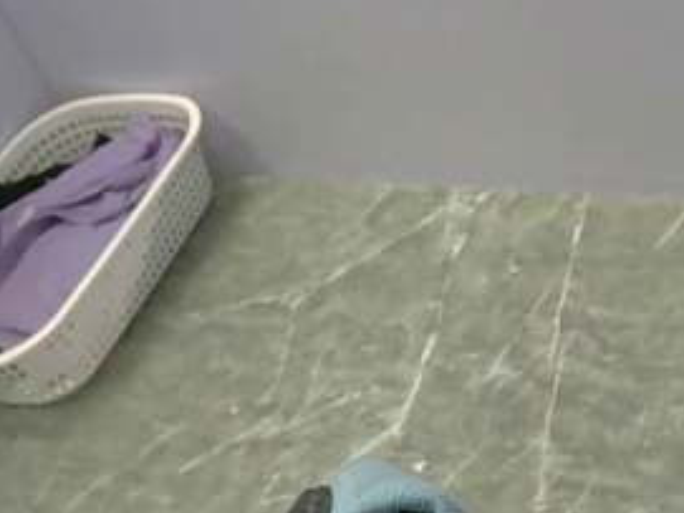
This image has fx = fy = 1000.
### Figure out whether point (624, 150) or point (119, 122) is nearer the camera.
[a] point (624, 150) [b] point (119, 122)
[a] point (624, 150)

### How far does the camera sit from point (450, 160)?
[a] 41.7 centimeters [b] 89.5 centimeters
[b] 89.5 centimeters

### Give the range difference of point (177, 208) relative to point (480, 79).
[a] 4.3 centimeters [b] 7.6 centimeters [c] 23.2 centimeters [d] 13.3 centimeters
[d] 13.3 centimeters

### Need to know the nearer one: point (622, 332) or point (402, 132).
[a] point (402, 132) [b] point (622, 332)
[b] point (622, 332)

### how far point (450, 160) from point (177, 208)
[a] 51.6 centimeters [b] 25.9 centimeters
[b] 25.9 centimeters

